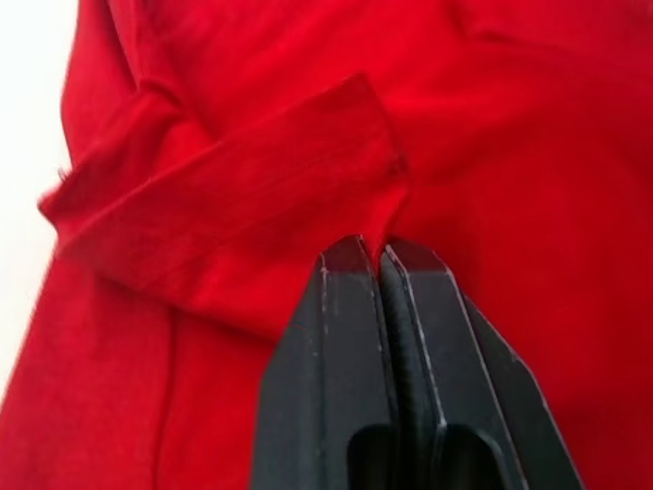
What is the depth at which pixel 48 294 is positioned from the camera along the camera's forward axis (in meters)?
0.15

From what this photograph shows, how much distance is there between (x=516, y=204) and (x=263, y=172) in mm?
53

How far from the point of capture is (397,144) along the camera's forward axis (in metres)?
0.11

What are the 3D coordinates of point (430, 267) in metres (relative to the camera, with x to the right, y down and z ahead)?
(0.014, 0.003, 0.079)

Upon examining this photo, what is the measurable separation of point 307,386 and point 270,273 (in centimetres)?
5.3

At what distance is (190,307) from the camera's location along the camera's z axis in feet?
0.40

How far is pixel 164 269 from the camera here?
12.5 cm

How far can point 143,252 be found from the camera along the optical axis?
125 mm

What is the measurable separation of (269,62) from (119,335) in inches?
3.45

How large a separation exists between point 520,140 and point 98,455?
4.43 inches

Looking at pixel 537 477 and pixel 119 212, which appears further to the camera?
pixel 119 212

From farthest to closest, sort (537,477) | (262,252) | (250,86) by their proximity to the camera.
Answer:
(250,86) → (262,252) → (537,477)

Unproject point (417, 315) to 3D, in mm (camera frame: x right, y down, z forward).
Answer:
(11, 9, 69)

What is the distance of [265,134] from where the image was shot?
12.9 cm

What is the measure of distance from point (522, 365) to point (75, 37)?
0.19 meters

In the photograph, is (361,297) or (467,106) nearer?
(361,297)

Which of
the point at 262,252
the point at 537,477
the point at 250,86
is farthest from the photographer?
the point at 250,86

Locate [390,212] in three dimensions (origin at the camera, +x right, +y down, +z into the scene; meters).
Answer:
(0.012, -0.006, 0.107)

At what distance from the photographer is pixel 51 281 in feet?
0.50

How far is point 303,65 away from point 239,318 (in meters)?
0.08

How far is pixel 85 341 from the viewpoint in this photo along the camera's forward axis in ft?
0.45

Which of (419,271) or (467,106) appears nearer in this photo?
(419,271)

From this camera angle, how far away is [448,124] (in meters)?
0.12
